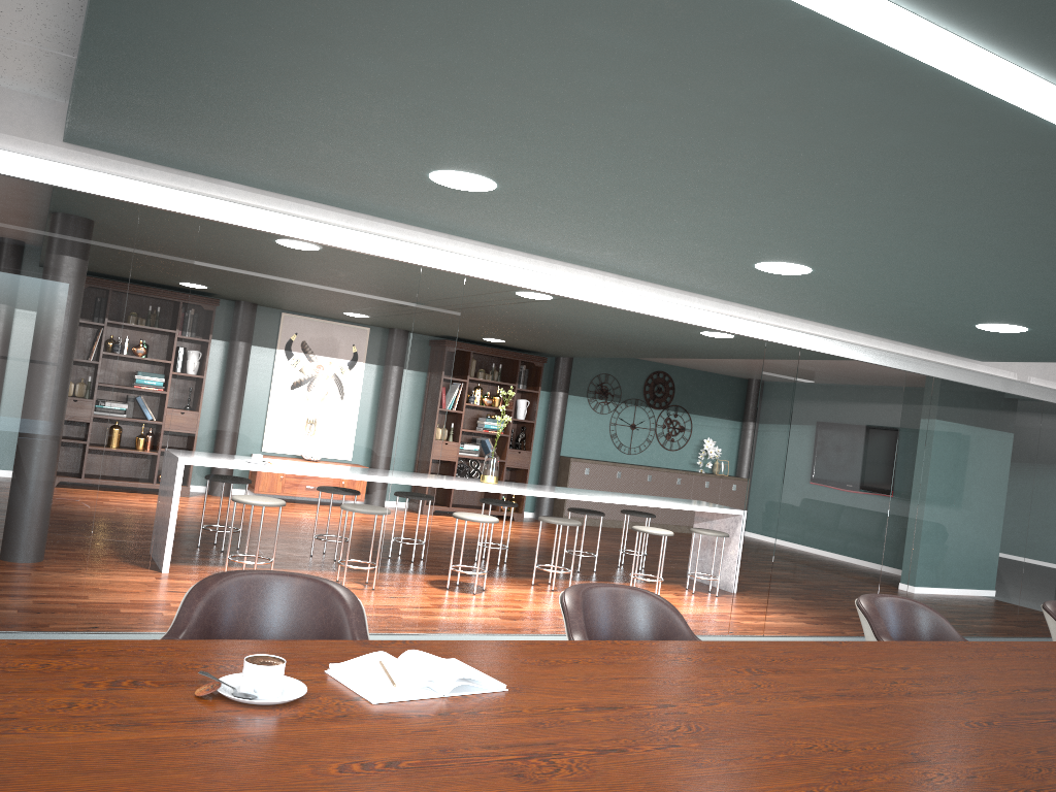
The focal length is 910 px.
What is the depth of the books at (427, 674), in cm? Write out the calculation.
Endpoints: (326, 671), (506, 690)
Actual size ≈ 33.0 cm
Size in the image = √((506 − 326)² + (690 − 671)²) = 181 px
Depth = focal length × actual size / size in the image = 910 × 33.0 / 181 = 165.9 cm
